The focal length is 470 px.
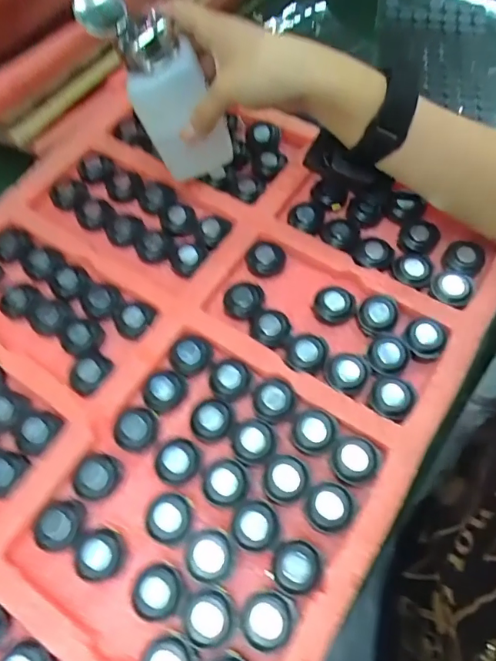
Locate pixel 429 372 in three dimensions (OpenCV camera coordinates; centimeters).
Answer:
(12.3, 2.8, 31.6)

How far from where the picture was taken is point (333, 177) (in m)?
0.350

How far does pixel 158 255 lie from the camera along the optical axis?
366mm

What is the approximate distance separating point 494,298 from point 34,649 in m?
0.356

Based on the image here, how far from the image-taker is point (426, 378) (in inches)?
12.33

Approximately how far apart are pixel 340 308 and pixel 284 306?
0.136 feet

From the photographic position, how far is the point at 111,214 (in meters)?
0.389

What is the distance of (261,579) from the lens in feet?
0.893

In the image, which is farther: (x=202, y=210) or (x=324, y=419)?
(x=202, y=210)

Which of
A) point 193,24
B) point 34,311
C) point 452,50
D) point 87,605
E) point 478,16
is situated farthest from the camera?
point 452,50

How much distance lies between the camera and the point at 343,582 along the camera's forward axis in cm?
25.8

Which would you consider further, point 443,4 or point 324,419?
point 443,4

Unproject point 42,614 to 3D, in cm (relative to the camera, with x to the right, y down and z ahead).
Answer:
(-11.3, 15.6, 26.1)

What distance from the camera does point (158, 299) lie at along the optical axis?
0.347 meters

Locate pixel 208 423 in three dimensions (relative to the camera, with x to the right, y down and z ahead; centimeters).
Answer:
(-2.6, 6.0, 30.4)

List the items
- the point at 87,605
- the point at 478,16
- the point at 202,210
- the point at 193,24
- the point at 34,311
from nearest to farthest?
the point at 87,605
the point at 193,24
the point at 34,311
the point at 202,210
the point at 478,16

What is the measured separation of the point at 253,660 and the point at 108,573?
3.61 inches

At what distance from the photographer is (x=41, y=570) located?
27.9 centimetres

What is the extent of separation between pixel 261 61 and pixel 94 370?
0.230 m

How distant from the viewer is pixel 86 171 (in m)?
0.406

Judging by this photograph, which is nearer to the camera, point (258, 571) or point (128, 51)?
point (258, 571)

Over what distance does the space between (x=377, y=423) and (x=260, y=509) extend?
0.295 ft

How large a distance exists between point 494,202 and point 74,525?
1.154 feet
